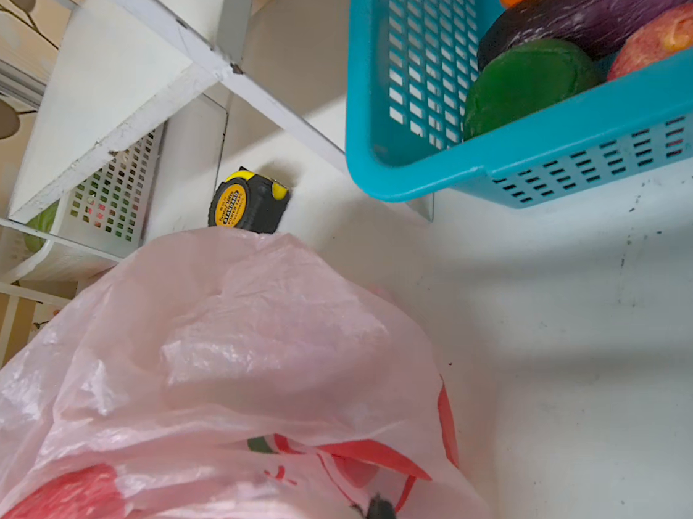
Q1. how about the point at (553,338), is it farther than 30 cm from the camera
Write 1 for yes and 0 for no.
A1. 0

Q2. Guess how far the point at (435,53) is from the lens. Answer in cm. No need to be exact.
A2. approx. 24 cm

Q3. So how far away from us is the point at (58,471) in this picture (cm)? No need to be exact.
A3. approx. 13 cm

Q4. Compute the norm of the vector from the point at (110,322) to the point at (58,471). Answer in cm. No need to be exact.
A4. approx. 5 cm

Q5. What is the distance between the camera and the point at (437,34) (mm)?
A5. approx. 245 mm

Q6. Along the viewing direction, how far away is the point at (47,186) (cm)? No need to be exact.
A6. approx. 28 cm

